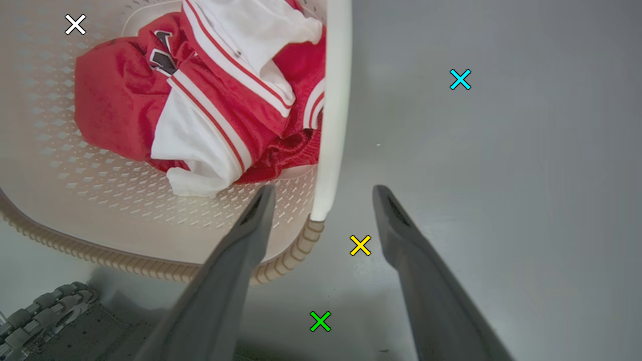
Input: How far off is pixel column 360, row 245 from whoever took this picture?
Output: Looks like 30.4 centimeters.
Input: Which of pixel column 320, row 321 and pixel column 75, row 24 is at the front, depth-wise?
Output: Pixel column 75, row 24 sits closer.
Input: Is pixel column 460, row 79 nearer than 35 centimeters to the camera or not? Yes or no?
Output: yes
